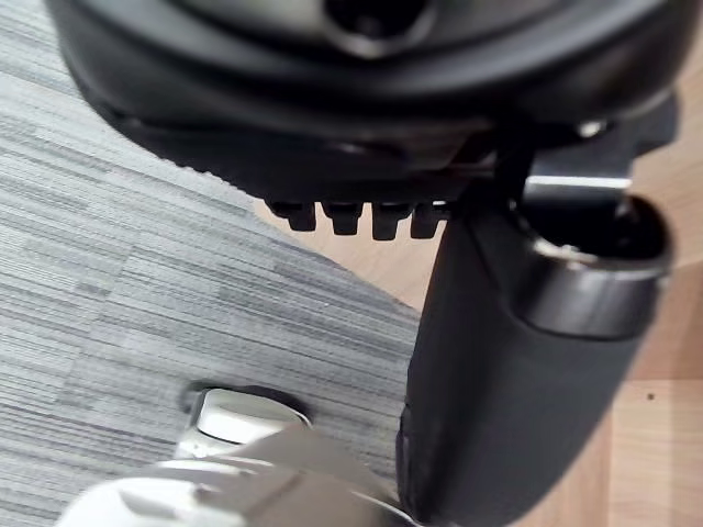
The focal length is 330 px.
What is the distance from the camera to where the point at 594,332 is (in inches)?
1.64

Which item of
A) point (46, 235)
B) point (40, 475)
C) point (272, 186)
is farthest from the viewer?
point (46, 235)

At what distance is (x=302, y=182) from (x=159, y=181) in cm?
64.6

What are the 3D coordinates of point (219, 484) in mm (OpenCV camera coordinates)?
(-38, 53, 84)

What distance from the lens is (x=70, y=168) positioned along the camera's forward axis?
1.803ft

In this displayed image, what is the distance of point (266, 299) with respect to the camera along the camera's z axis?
0.585 m

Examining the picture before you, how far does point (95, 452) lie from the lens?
0.472 m

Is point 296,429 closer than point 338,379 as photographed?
Yes

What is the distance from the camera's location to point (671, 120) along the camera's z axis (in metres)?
0.045

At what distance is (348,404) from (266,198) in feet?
1.829

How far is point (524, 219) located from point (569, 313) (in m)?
0.015

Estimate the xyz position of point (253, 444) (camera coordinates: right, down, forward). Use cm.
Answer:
(-4.7, 6.9, 13.7)

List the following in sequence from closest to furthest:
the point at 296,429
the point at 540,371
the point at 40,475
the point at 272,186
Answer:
1. the point at 540,371
2. the point at 272,186
3. the point at 296,429
4. the point at 40,475

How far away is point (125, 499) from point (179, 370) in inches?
20.28

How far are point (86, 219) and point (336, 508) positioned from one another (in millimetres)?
660

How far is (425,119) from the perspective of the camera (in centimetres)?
4.5

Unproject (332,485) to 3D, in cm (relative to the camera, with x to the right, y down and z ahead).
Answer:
(-0.9, 5.9, 9.2)

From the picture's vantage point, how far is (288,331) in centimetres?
58.3

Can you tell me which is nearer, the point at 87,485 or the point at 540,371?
the point at 540,371

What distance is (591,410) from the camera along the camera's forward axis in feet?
0.157

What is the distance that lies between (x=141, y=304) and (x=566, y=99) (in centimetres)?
63.2

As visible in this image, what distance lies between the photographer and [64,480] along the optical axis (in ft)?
1.485

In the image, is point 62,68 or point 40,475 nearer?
point 40,475
